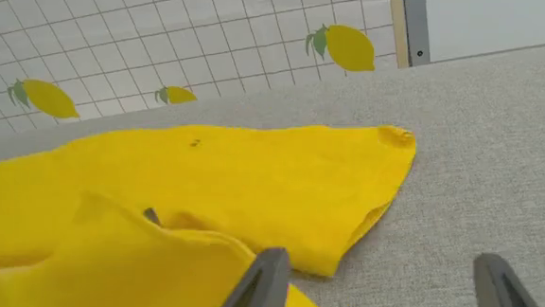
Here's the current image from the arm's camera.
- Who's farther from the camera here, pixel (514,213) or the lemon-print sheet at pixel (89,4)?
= lemon-print sheet at pixel (89,4)
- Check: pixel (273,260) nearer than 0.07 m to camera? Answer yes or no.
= no
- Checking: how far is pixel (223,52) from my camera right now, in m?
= 0.884
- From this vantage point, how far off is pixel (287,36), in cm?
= 84.7
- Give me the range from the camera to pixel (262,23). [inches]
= 33.2
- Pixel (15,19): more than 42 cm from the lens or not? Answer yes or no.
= yes
